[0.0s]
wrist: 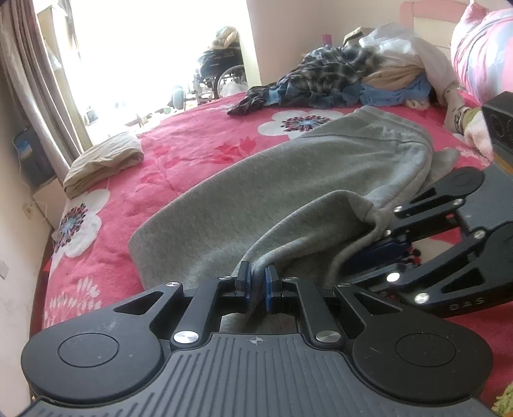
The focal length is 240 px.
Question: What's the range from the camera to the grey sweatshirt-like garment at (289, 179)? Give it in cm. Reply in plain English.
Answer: Along the camera's viewing axis, the grey sweatshirt-like garment at (289, 179) is 32.1 cm out.

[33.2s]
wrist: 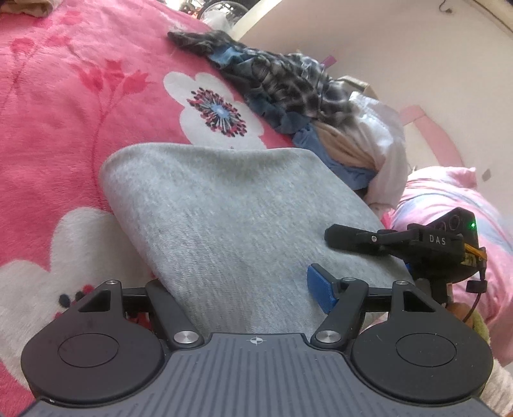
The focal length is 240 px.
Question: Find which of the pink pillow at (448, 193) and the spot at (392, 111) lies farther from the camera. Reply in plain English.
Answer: For the pink pillow at (448, 193) versus the spot at (392, 111), the deeper object is the pink pillow at (448, 193).

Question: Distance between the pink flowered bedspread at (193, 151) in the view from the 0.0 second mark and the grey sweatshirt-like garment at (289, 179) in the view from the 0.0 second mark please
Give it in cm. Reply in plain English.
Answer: The grey sweatshirt-like garment at (289, 179) in the view from the 0.0 second mark lies at a distance from the pink flowered bedspread at (193, 151) in the view from the 0.0 second mark of about 29.9 cm.

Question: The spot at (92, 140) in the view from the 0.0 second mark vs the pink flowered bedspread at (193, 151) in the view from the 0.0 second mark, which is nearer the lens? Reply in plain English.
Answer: Of the spot at (92, 140) in the view from the 0.0 second mark and the pink flowered bedspread at (193, 151) in the view from the 0.0 second mark, the shallower in depth is the pink flowered bedspread at (193, 151) in the view from the 0.0 second mark.

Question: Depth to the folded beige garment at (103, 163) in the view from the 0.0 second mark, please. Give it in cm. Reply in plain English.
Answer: The folded beige garment at (103, 163) in the view from the 0.0 second mark lies at roughly 47.2 cm from the camera.

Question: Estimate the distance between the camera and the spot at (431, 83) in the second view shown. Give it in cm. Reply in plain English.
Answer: The image puts the spot at (431, 83) in the second view shown at a depth of 115.1 cm.

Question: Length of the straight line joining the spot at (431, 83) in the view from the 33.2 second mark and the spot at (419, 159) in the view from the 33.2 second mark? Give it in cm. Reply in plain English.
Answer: The direct distance between the spot at (431, 83) in the view from the 33.2 second mark and the spot at (419, 159) in the view from the 33.2 second mark works out to 60.1 cm.

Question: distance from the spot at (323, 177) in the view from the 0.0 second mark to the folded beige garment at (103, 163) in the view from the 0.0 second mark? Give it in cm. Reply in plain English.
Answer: The distance from the spot at (323, 177) in the view from the 0.0 second mark to the folded beige garment at (103, 163) in the view from the 0.0 second mark is 48.2 cm.

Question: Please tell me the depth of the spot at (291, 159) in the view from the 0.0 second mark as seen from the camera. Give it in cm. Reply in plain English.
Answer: The spot at (291, 159) in the view from the 0.0 second mark appears at a camera distance of 33.4 cm.

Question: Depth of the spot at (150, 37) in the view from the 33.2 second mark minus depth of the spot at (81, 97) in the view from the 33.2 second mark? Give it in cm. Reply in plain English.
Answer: The spot at (150, 37) in the view from the 33.2 second mark is more remote from the camera than the spot at (81, 97) in the view from the 33.2 second mark by 16.1 cm.

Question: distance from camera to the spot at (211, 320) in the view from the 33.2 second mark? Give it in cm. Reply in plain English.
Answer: Judging by eye, the spot at (211, 320) in the view from the 33.2 second mark is 10.0 cm from the camera.

